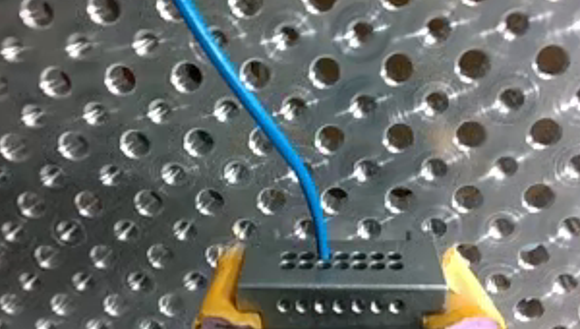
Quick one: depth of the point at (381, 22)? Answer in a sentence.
Relative to the camera, the point at (381, 22) sits at a depth of 0.156m.
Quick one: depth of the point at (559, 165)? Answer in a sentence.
Relative to the camera, the point at (559, 165) sits at a depth of 0.162m.
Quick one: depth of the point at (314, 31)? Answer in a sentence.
Relative to the camera, the point at (314, 31) sits at a depth of 0.160m.
